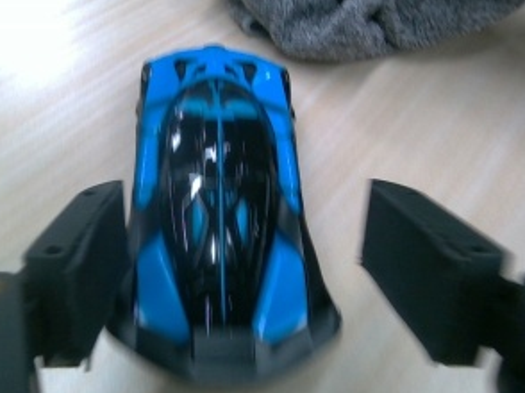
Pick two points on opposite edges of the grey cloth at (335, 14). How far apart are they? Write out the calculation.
Real size ≈ 14.2 cm
Edge pixels: (233, 14), (506, 14)
Apparent size = 506 - 233 = 273 px
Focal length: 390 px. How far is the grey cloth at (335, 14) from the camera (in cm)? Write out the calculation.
Depth = focal length × real size / apparent size = 390 × 14.2 / 273 = 20.3 cm
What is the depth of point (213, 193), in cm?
13.1
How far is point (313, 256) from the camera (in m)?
0.127
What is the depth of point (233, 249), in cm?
12.2
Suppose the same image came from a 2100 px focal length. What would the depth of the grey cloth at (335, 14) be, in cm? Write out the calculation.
Depth = focal length × real size / apparent size = 2100 × 14.2 / 273 = 109.2 cm
